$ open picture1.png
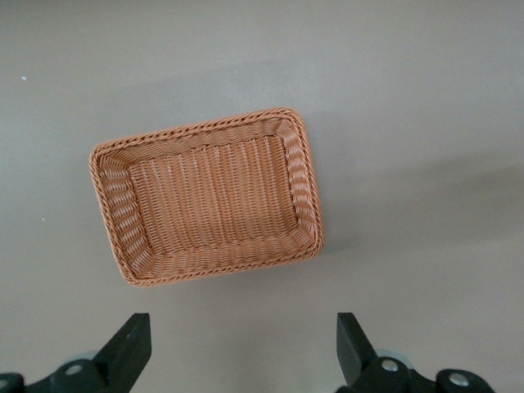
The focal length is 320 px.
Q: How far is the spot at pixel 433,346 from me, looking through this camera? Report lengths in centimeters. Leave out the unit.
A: 60.7
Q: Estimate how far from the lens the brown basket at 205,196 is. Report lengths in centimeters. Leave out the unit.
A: 56.3
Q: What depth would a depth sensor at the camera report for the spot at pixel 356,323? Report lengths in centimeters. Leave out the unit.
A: 13.6
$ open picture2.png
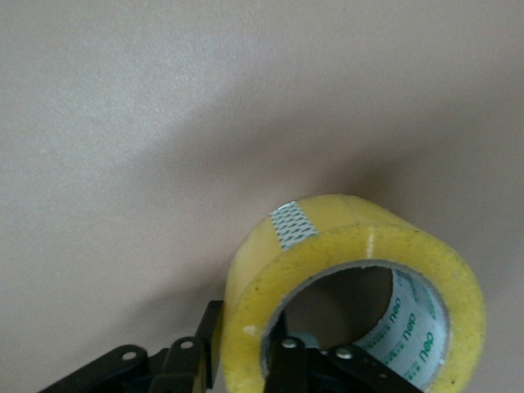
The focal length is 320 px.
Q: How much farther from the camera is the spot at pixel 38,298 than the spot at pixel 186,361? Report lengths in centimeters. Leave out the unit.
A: 5.0
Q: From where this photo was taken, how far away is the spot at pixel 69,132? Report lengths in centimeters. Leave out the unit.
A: 14.1
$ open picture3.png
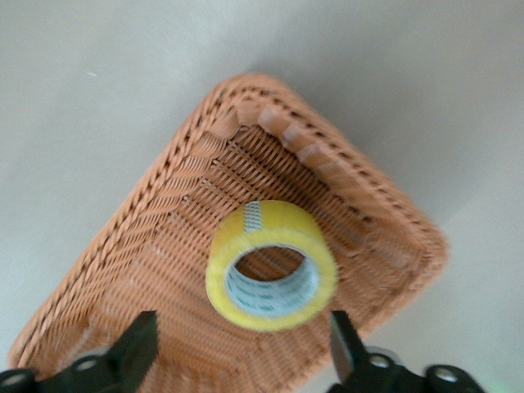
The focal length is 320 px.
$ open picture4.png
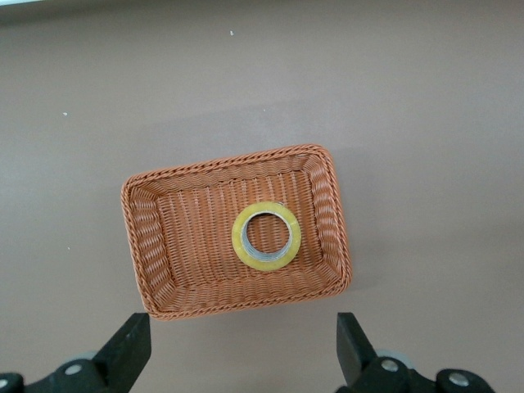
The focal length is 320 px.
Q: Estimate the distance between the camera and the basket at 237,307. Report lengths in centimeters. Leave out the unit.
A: 51.4
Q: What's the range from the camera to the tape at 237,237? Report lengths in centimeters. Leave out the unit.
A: 51.0
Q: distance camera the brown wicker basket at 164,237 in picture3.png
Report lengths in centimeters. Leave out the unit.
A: 29.9
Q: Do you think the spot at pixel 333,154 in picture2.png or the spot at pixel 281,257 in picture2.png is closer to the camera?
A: spot at pixel 281,257 in picture2.png
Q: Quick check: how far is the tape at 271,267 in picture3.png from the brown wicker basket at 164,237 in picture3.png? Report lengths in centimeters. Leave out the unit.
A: 11.2
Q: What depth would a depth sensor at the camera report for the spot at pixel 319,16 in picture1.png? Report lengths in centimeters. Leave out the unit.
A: 51.5
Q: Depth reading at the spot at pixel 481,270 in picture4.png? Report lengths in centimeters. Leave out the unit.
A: 55.4
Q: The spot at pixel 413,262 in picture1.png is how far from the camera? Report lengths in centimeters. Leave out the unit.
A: 58.1
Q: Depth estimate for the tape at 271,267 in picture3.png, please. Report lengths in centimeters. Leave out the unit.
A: 32.8
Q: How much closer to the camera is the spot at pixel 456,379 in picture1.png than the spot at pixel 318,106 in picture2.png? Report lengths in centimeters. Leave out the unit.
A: 5.5
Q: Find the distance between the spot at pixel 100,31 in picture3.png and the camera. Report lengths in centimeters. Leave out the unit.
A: 23.1
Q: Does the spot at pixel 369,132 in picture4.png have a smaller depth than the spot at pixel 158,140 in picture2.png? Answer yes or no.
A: no
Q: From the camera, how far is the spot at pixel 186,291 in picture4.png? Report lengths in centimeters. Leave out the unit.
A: 56.4
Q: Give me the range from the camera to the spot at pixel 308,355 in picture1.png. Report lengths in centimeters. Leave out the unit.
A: 61.3
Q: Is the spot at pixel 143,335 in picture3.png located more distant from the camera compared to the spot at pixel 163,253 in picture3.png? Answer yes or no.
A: no
